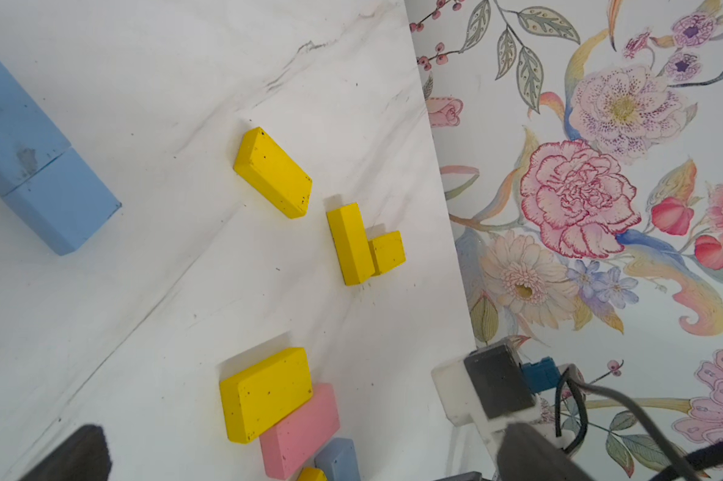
- I need the distance between the fingertips and the yellow block at (264, 166).
A: 0.131 metres B: 0.190 metres
- B
- Do you know how far the fingertips are from the small blue block at (333, 461)?
A: 0.023 metres B: 0.095 metres C: 0.193 metres D: 0.047 metres
- C
- What move in the plane perpendicular to the gripper's axis makes the tool tip face the light blue block at (65, 204) head-on?
A: left by 0.096 metres; up by 0.018 metres B: right by 0.096 metres; up by 0.018 metres
- A
- What forward distance along the tool axis separates the fingertips from the light blue block at (65, 204)?
A: 0.186 metres B: 0.086 metres
- B
